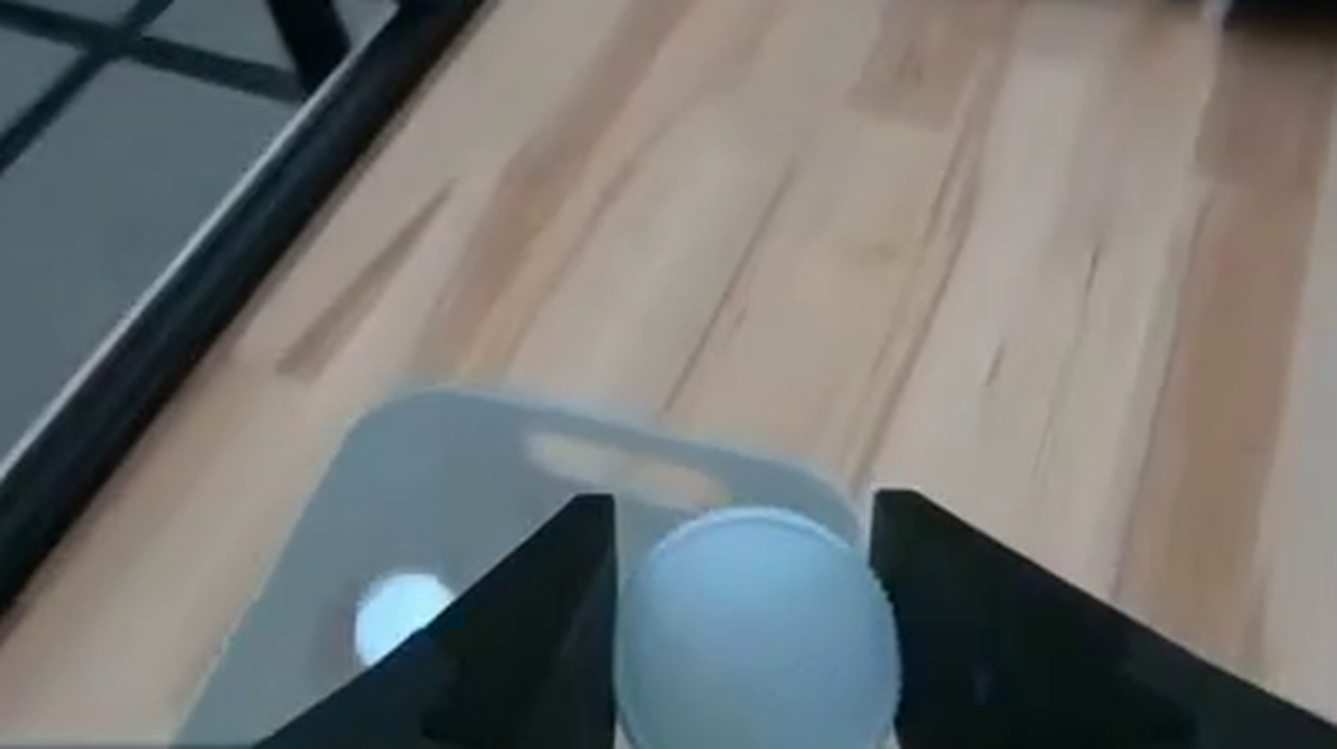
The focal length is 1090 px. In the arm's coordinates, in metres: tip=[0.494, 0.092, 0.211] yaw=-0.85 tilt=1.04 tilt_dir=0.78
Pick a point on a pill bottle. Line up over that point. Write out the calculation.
Pill bottle: pixel (750, 656)
Going straight down, the gripper lands at: (760, 548)
Offset right in the picture ~ -0.002 m
Offset up in the picture ~ -0.016 m
Picture right, in the arm's axes = (cos(yaw), sin(yaw)) = (cos(-0.85), sin(-0.85)) = (0.660, -0.751)
Picture up, in the arm's axes = (-sin(yaw), cos(yaw)) = (0.751, 0.660)
Move = offset right * picture right + offset up * picture up = -0.002 * (0.660, -0.751) + (-0.016) * (0.751, 0.660) = (-0.013, -0.009) m
Target = tip + move = (0.494, 0.092) + (-0.013, -0.009) = (0.481, 0.083) m
Length of the move = sqrt((-0.013)**2 + (-0.009)**2) = 0.016 m
Lined up to begin with (within 0.02 m)? 0.016 < 0.02, so yes
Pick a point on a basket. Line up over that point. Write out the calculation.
Basket: pixel (458, 488)
Going straight down, the gripper lands at: (760, 548)
Offset right in the picture ~ -0.091 m
Offset up in the picture ~ 0.124 m
Picture right, in the arm's axes = (cos(yaw), sin(yaw)) = (cos(-0.85), sin(-0.85)) = (0.660, -0.751)
Picture up, in the arm's axes = (-sin(yaw), cos(yaw)) = (0.751, 0.660)
Move = offset right * picture right + offset up * picture up = -0.091 * (0.660, -0.751) + 0.124 * (0.751, 0.660) = (0.033, 0.150) m
Target = tip + move = (0.494, 0.092) + (0.033, 0.150) = (0.527, 0.242) m
Length of the move = sqrt(0.033**2 + 0.150**2) = 0.154 m
Lined up to begin with (within 0.02 m)? 0.154 >= 0.02, so no
